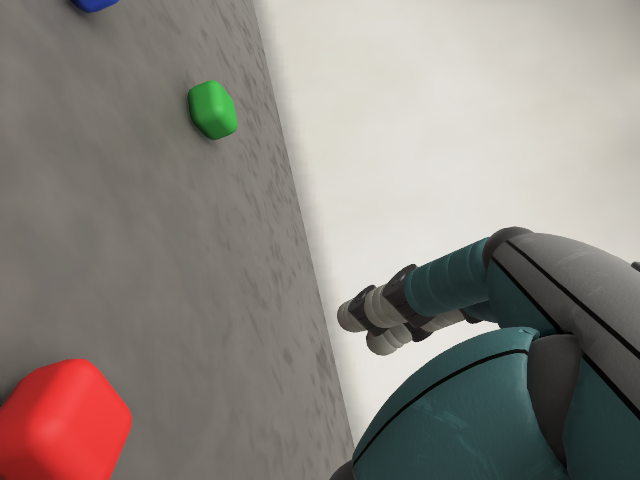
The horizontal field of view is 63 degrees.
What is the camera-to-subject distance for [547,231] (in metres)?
0.81

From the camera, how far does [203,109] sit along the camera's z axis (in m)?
0.54

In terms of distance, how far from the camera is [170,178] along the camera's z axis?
1.510 ft

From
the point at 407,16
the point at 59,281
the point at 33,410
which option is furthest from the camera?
the point at 407,16

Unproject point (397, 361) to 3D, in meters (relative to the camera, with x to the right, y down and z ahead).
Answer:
(0.121, 0.190, 0.820)

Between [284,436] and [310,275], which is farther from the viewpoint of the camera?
[310,275]

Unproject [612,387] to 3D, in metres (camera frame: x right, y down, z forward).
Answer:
(0.035, 0.018, 0.062)

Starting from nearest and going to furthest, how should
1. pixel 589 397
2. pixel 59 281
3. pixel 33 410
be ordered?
pixel 589 397
pixel 33 410
pixel 59 281

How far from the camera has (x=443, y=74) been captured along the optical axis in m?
0.95

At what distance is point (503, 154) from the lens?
875mm

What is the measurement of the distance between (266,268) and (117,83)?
0.29 m

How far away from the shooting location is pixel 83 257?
0.31 m

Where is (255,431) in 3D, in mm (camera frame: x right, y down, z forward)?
(-57, 171, 466)

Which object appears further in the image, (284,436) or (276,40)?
(276,40)

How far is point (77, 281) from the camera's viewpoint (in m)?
0.30

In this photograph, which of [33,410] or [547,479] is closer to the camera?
[547,479]

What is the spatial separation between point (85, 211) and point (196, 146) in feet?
0.76

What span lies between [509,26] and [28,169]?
89.7 centimetres

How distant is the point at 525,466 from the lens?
7.0cm

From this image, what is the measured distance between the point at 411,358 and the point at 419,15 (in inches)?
25.58

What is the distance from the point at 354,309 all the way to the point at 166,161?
34.5cm

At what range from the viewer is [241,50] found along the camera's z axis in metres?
0.87

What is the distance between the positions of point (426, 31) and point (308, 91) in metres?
0.25
